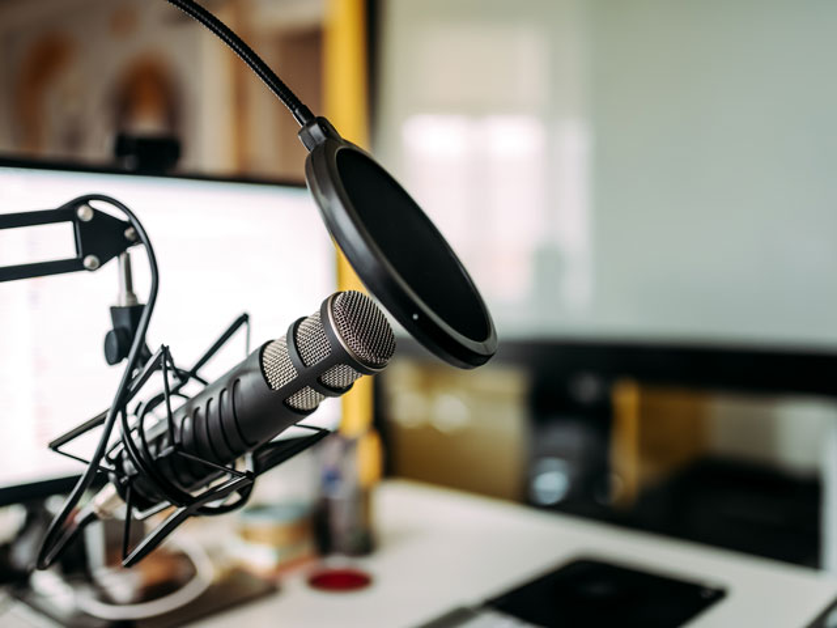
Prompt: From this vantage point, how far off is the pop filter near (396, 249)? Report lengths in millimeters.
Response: 648 millimeters

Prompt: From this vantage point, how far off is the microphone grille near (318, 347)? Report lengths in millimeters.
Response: 695 millimeters

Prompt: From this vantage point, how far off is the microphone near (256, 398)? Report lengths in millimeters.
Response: 727 millimeters

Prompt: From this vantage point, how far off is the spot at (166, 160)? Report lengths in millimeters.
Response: 1027 millimeters

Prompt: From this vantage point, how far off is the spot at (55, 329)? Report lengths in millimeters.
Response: 897 millimeters

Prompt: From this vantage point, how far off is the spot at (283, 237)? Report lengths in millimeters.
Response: 1071 millimeters

